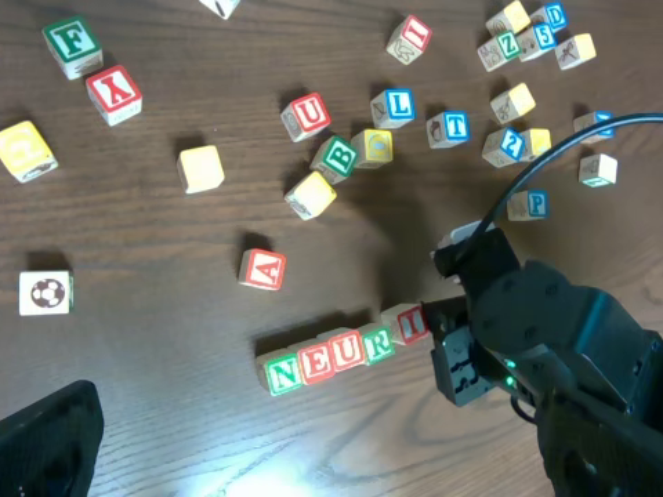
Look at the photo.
Depth estimate for the point at (x=381, y=258), please. Report lengths in cm. Roughly is fine. Reply in plain English.
46 cm or so.

So how far away from us is the point at (x=446, y=459) in this picture (cm)? Roughly is fine. Reply in plain English.
47 cm, roughly.

depth from camera for the point at (x=473, y=162)
Report lengths in cm. Roughly is fine. Reply in plain English.
Estimated at 51 cm.

Distance of the point at (x=446, y=459) relative to the point at (x=395, y=383) (cm)? Roughly is fine. Reply in plain English.
10 cm or so.

Does the gap between the lens and the point at (x=58, y=296) exceed 70 cm? Return a boolean.
false

how far away is the point at (x=138, y=181) from the camera in this shot
Report lengths in cm. Roughly is fine. Reply in plain English.
About 37 cm from the camera.

